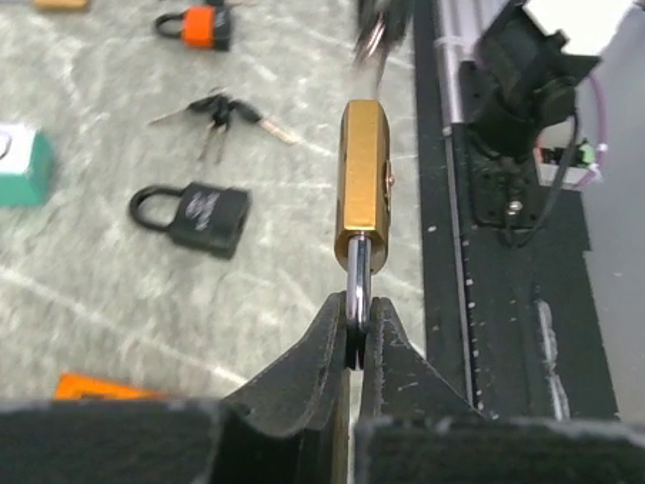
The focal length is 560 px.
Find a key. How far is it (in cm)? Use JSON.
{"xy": [249, 112], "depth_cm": 49.8}
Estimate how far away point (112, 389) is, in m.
0.354
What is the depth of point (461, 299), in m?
0.467
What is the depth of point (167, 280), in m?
0.420
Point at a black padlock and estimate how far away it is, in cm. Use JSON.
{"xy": [210, 217], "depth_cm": 42.3}
